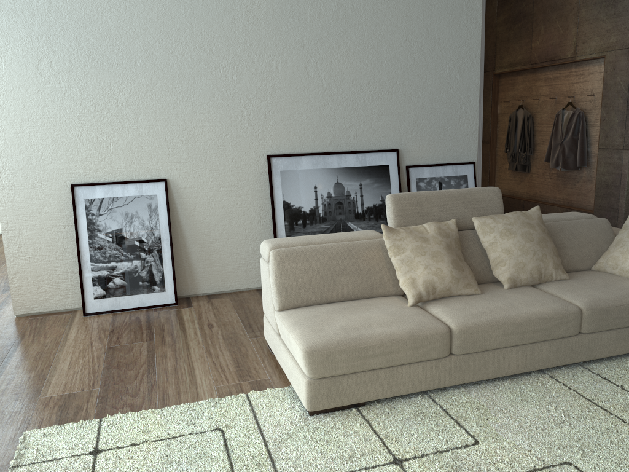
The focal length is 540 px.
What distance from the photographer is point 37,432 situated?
2.51 metres

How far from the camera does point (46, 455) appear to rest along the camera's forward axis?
7.67 feet

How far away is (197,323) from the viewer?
154 inches

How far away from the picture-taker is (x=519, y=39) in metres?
7.04

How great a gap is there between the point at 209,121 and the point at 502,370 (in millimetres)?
2835

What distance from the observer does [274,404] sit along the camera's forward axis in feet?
8.86

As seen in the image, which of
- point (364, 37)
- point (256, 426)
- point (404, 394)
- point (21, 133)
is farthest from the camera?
point (364, 37)

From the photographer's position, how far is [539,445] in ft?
7.56

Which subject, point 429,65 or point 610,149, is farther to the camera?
point 610,149

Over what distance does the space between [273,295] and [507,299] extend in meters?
1.30

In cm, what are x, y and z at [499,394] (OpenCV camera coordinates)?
(93, 80, 274)

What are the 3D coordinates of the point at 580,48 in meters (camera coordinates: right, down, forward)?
(2.97, -2.10, 6.08)

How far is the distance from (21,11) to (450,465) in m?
3.94

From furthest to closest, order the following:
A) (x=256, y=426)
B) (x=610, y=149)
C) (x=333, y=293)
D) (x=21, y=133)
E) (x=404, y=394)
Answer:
1. (x=610, y=149)
2. (x=21, y=133)
3. (x=333, y=293)
4. (x=404, y=394)
5. (x=256, y=426)

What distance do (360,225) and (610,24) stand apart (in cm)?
354

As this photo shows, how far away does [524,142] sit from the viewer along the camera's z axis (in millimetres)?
7178

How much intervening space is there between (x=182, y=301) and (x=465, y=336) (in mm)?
2489

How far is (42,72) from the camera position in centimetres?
391

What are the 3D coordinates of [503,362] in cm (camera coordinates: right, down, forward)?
(98, 66, 283)

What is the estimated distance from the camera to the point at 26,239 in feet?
13.4

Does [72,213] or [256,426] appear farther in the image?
[72,213]

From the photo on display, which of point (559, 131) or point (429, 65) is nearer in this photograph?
point (429, 65)

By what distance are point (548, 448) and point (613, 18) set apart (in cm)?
504
